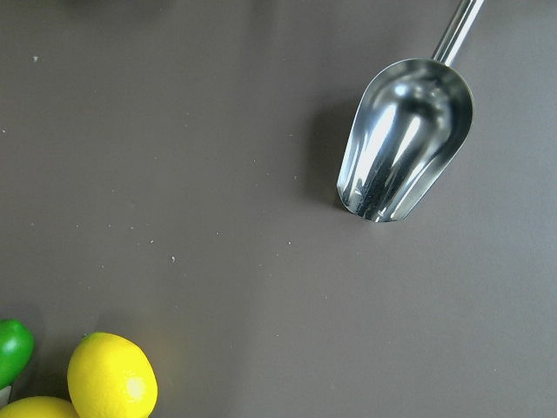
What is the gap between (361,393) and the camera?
368 millimetres

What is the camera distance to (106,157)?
402 mm

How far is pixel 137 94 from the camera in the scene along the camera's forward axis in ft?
1.333

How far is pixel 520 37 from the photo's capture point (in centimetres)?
39.0

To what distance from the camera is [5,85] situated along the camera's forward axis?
415 mm

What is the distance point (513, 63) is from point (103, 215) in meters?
0.426

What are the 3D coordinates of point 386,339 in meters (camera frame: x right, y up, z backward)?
(0.099, -0.121, -0.371)

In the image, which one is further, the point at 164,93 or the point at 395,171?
the point at 164,93

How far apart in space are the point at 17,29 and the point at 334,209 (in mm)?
380

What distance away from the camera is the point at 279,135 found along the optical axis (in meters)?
0.394

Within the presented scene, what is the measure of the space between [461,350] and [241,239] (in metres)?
0.227

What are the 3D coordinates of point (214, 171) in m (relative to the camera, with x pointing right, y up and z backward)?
(-0.064, 0.036, -0.394)

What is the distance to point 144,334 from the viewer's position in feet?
1.257

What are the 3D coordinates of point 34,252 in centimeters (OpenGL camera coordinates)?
(-24.2, -4.4, -39.7)

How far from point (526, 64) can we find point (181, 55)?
13.36 inches

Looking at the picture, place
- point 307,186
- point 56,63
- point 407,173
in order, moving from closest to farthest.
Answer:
1. point 407,173
2. point 307,186
3. point 56,63

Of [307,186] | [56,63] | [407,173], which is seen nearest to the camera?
[407,173]

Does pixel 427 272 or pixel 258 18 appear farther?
pixel 258 18

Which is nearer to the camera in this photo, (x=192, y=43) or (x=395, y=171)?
(x=395, y=171)

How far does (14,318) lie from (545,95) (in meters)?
0.556

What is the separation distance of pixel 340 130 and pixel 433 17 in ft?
0.478

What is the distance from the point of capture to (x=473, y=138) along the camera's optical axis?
1.257 ft

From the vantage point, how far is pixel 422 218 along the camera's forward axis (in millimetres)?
379
